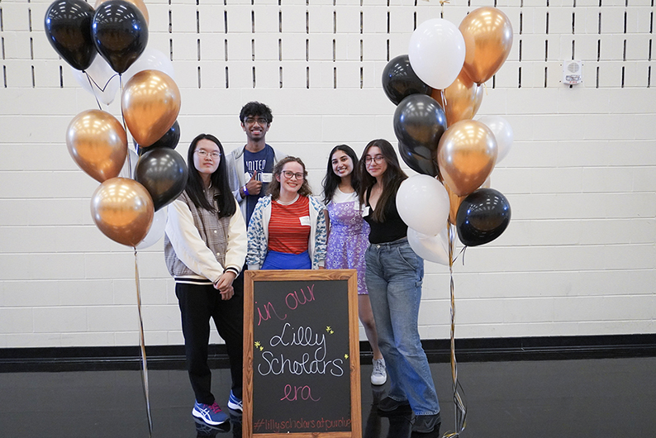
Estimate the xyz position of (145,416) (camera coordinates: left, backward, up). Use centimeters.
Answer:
(101, -260, -110)

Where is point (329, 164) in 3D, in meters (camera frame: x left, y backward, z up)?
(-0.01, -3.03, 0.35)

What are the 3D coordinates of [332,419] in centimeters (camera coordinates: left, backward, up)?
(-2, -211, -90)

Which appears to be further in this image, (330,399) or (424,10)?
(424,10)

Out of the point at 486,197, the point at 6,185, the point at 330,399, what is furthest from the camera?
the point at 6,185

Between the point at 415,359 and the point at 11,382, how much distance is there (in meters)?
2.67

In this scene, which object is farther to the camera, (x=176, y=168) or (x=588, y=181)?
(x=588, y=181)

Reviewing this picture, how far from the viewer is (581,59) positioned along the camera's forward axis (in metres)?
3.60

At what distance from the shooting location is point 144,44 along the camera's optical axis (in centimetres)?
178

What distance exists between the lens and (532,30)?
11.7 feet

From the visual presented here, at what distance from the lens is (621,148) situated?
3.66 meters

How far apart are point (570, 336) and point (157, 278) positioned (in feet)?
10.6

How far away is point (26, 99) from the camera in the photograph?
3439mm

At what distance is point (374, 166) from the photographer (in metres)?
2.64

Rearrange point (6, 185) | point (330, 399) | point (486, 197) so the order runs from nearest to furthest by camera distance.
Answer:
point (486, 197) → point (330, 399) → point (6, 185)

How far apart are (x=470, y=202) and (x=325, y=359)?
3.23ft

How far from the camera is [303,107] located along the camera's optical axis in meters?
3.53

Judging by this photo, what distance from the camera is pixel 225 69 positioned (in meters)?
3.48

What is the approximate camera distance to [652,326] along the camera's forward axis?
3717 mm

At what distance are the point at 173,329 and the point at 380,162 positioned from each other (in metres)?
2.08

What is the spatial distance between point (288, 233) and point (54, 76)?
2.22m

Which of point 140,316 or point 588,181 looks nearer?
point 140,316

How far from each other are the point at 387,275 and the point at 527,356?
1.68 m
